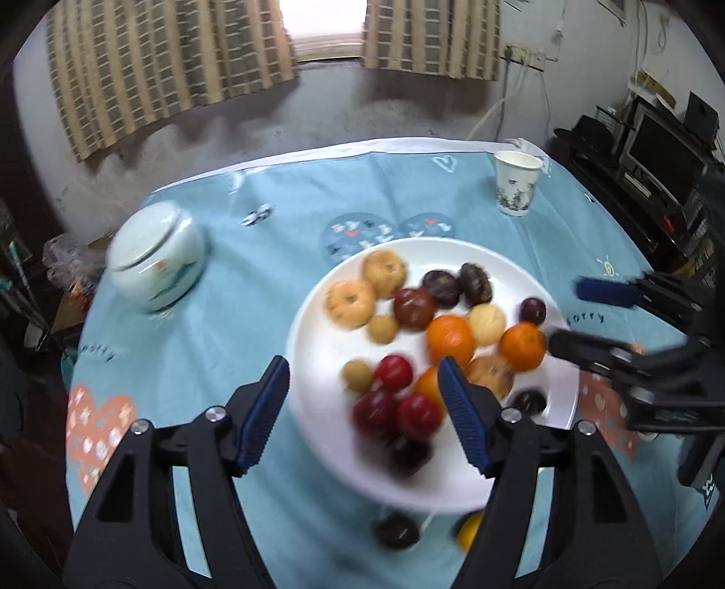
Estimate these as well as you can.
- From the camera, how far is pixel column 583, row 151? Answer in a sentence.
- It's 0.739m away.
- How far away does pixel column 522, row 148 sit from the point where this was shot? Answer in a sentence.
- It's about 0.475m away.
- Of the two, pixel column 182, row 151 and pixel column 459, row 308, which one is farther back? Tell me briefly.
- Pixel column 182, row 151.
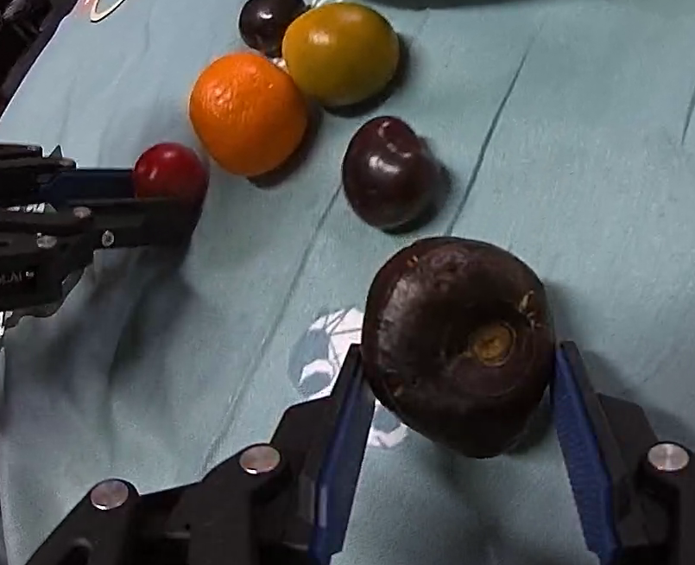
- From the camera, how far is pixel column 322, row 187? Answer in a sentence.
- It's 0.182m away.
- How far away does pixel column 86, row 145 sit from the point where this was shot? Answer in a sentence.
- It's about 0.297m away.
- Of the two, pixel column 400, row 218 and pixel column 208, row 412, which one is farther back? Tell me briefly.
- Pixel column 208, row 412.
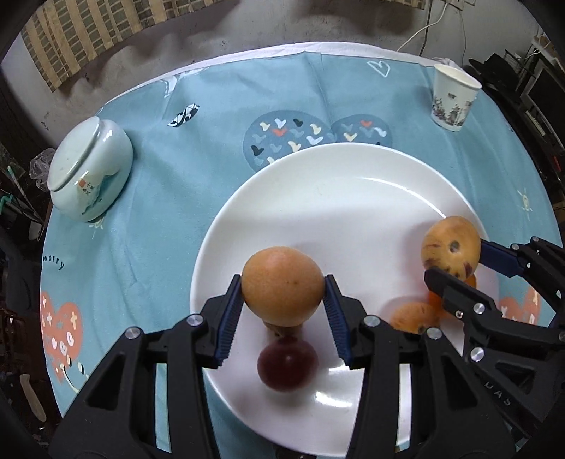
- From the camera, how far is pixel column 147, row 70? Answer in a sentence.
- It's 0.590m away.
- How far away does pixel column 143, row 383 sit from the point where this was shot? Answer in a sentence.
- It's about 0.047m away.
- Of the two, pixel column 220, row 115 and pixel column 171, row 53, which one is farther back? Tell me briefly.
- Pixel column 171, row 53.
